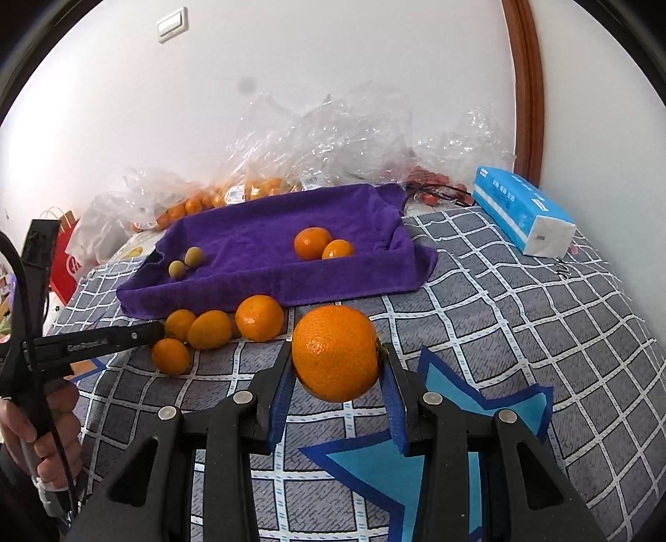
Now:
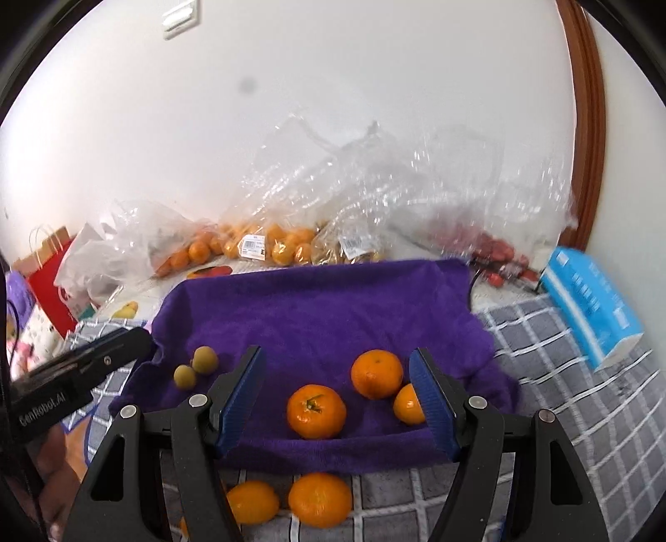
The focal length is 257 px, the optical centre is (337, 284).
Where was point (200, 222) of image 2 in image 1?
[194, 184]
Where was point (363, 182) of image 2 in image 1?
[316, 136]
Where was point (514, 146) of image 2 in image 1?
[452, 102]
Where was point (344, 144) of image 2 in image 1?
[306, 113]
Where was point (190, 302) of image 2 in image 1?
[186, 231]
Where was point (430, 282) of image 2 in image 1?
[365, 196]
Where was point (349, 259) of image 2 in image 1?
[306, 190]
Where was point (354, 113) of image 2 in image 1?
[312, 89]
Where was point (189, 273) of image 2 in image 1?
hidden
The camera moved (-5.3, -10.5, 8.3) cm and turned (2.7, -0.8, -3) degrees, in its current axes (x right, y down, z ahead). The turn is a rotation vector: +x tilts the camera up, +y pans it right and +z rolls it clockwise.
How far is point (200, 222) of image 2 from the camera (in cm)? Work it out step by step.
In image 1: (194, 184)
Lens distortion: too large to triangulate
Depth ~ 40.5 cm
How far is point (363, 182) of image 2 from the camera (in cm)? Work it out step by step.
In image 1: (316, 136)
Lens distortion: too large to triangulate
Depth ~ 33.1 cm
